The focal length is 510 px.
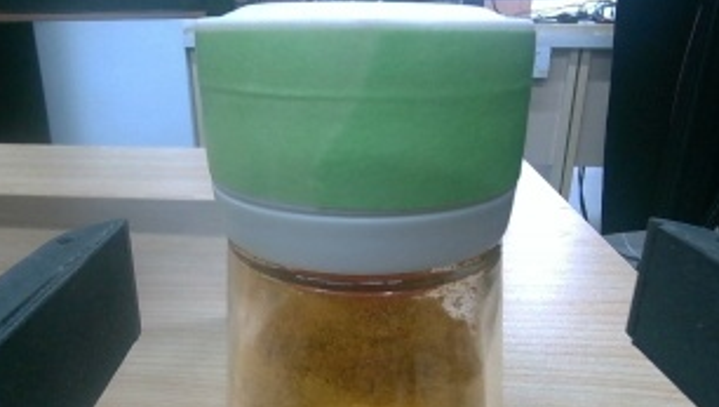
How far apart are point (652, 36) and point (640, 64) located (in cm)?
6.8

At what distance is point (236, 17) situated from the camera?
7.7cm

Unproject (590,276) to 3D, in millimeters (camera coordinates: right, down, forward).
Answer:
(140, 44, 317)

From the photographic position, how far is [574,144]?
1.595 meters

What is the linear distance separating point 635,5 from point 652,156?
1.237ft

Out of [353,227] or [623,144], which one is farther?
[623,144]

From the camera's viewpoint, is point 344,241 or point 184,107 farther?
point 184,107

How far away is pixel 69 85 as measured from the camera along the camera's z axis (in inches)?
64.94

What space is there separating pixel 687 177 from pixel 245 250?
4.616ft

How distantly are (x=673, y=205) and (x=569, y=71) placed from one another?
0.489m

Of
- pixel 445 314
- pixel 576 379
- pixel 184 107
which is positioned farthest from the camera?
pixel 184 107

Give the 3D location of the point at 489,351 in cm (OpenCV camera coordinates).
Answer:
(2.5, 2.9, 10.0)

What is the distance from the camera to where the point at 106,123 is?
5.499 feet

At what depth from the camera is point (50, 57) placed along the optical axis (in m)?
1.630

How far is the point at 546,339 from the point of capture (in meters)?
0.252

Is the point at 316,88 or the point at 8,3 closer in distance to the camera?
the point at 316,88

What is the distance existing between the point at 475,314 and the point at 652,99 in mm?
1424

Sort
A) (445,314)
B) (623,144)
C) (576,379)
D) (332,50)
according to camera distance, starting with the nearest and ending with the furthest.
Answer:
(332,50) → (445,314) → (576,379) → (623,144)

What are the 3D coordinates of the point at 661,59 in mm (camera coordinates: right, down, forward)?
(733, -349, 1268)

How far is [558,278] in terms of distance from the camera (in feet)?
1.033

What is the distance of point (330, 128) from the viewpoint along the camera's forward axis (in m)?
0.072

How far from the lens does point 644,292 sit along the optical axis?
0.298 feet

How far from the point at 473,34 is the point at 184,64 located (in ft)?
5.535
